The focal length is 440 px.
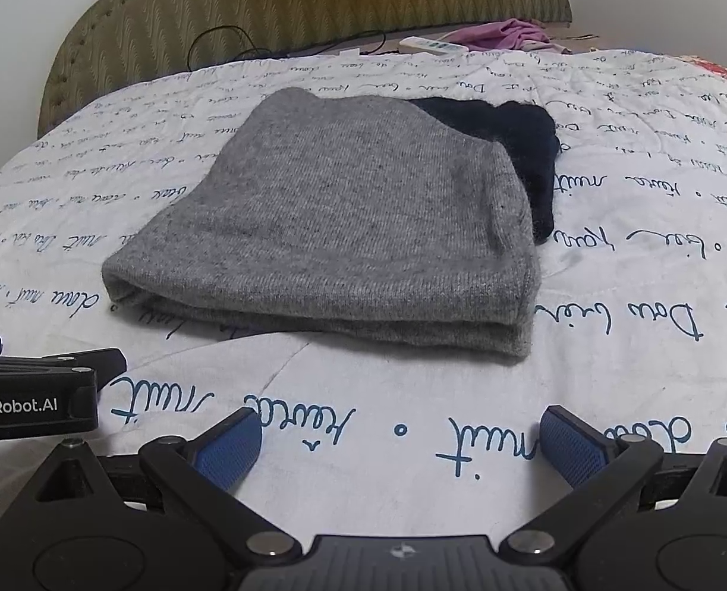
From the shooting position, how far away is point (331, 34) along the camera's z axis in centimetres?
113.7

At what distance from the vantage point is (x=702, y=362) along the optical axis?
0.480 ft

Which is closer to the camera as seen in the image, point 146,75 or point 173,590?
point 173,590

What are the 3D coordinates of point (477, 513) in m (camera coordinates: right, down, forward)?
(0.033, 0.064, 0.117)

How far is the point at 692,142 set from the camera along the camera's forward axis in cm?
32.6

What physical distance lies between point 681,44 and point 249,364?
6.832 feet

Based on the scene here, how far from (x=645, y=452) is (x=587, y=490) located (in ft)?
0.074

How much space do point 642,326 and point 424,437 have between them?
0.365ft

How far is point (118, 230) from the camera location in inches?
11.18

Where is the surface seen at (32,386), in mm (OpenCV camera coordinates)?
(-93, 24, 97)

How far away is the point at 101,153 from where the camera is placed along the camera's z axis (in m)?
0.461

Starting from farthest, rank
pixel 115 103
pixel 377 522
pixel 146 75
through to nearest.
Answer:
1. pixel 146 75
2. pixel 115 103
3. pixel 377 522

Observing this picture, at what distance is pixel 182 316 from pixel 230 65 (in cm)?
69.4

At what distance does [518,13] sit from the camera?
1493 millimetres

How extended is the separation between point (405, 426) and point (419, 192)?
0.361 feet

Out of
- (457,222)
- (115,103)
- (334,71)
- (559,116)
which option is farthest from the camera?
(115,103)

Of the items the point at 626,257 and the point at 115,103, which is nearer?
the point at 626,257

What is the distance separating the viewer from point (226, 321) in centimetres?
18.3

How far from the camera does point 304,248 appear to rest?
0.605ft

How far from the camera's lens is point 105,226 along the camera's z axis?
11.60 inches

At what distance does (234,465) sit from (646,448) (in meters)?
0.101

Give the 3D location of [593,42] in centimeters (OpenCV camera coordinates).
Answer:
(75.3, -87.0, 118.2)

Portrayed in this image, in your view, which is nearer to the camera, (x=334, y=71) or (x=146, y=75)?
(x=334, y=71)
